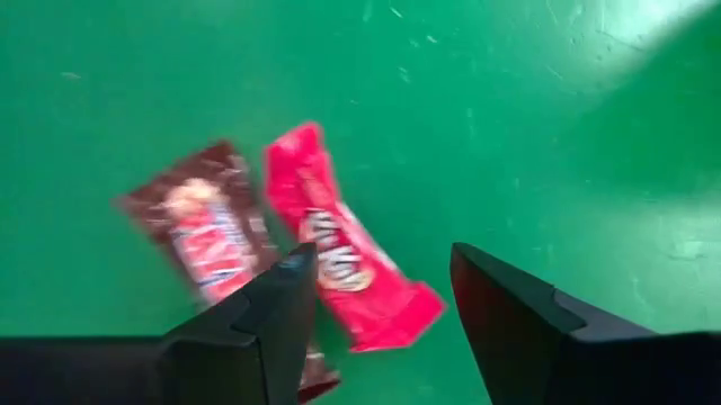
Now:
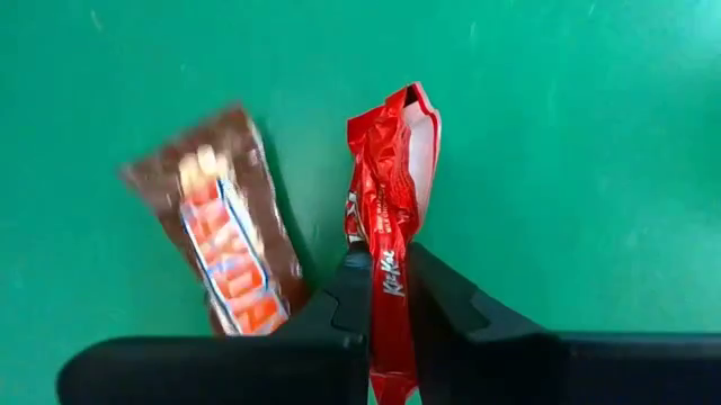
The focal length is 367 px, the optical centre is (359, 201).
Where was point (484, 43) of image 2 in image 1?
[411, 80]
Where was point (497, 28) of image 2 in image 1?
[420, 68]
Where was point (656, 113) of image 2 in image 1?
[544, 126]
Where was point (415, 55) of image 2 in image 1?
[357, 93]
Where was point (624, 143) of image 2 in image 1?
[525, 151]
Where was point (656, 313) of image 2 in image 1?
[566, 280]
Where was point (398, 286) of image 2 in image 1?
moved
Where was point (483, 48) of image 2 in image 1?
[411, 85]
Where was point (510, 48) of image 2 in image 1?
[432, 83]
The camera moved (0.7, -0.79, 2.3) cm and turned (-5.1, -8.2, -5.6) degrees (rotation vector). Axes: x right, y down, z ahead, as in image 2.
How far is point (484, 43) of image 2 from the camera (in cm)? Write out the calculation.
Match in image 1: (411, 80)
Lens distortion: small
Without the rotation = (411, 80) rotated by (5.1, 8.2, 5.6) degrees = (483, 46)
Parallax in y = 46 - 43 = 3 px, too small to triangulate
Estimated depth ≈ 13.4 cm
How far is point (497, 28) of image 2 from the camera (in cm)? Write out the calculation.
Match in image 1: (420, 68)
Lens distortion: small
Without the rotation = (420, 68) rotated by (5.1, 8.2, 5.6) degrees = (495, 34)
Parallax in y = 34 - 28 = 6 px, too small to triangulate
Estimated depth ≈ 13.4 cm
